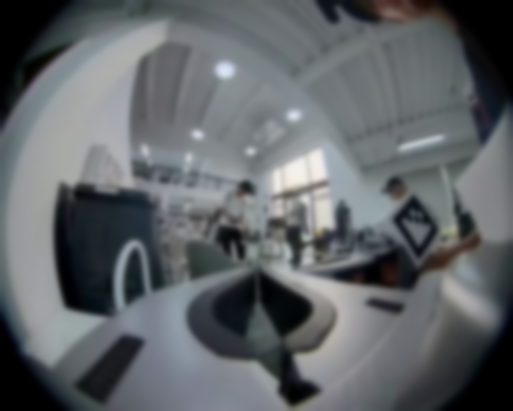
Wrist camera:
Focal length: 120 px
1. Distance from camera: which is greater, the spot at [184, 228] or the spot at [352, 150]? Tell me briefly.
The spot at [184, 228] is further away.
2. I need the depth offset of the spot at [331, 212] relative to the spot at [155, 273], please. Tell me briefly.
Something like 3.71 metres.
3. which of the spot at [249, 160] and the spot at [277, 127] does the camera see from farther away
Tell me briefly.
The spot at [249, 160], by depth.
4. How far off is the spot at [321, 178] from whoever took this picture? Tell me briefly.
I'd say 4.60 metres.
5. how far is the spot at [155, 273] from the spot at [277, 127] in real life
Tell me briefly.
~5.85 metres
